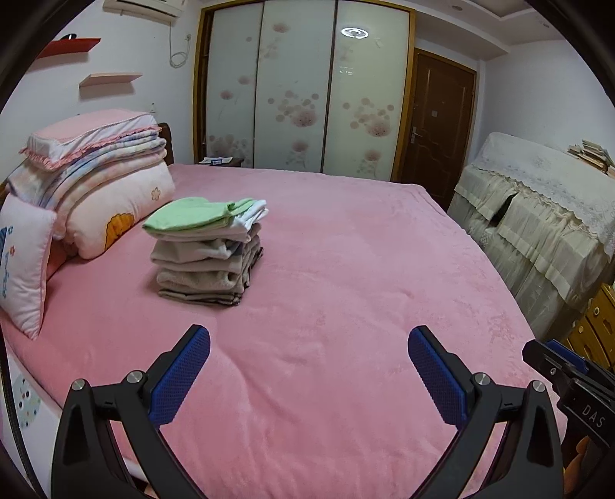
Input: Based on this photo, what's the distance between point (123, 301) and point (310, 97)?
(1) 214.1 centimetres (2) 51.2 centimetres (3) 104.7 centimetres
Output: 1
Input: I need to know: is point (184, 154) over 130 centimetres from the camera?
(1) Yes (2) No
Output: 1
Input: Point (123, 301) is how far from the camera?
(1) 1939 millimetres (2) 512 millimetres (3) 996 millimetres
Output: 2
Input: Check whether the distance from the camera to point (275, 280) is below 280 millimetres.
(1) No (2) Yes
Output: 1
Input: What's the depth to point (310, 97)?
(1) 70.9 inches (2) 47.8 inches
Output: 1
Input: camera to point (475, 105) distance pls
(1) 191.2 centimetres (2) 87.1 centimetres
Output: 1
